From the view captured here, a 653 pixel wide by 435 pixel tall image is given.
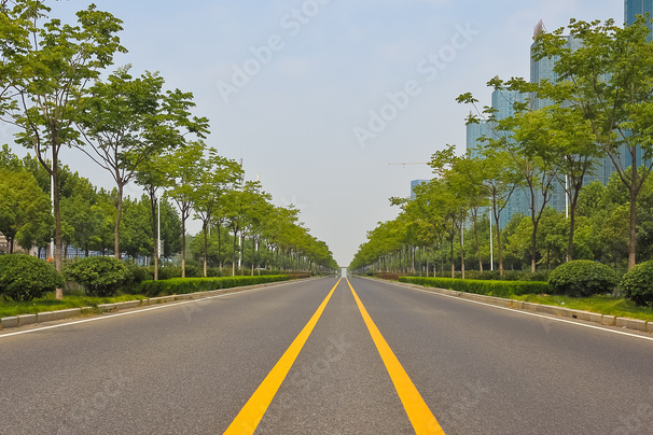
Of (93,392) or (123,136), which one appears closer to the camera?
(93,392)

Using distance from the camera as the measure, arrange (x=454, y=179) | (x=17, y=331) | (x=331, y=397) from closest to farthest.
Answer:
(x=331, y=397) → (x=17, y=331) → (x=454, y=179)

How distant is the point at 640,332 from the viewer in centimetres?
1127

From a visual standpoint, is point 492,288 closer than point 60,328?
No

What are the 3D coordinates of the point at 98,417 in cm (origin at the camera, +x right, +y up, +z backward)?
(-173, -152, -433)

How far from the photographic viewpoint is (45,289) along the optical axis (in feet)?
48.8

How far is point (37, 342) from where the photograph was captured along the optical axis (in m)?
8.86

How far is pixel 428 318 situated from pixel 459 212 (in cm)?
2719

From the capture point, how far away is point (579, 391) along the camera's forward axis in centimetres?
538

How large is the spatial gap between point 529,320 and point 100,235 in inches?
2545

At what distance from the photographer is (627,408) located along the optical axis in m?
4.68

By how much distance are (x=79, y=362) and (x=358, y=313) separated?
985cm

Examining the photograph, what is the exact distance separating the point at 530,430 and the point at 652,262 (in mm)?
12495

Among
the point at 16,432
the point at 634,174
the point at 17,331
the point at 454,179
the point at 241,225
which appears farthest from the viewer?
the point at 241,225

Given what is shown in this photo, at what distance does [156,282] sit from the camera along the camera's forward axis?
22643 millimetres

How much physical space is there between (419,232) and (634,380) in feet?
162

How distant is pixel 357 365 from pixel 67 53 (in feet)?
46.1

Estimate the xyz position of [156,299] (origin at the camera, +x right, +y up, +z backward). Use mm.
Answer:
(-5875, -2892, -20048)

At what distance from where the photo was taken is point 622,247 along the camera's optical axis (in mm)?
55139

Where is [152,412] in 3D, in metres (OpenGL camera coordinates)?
(-1.36, -1.54, -4.48)

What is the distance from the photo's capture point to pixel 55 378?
590 cm

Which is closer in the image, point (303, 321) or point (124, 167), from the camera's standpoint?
point (303, 321)

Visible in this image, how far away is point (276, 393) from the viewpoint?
5.18 meters
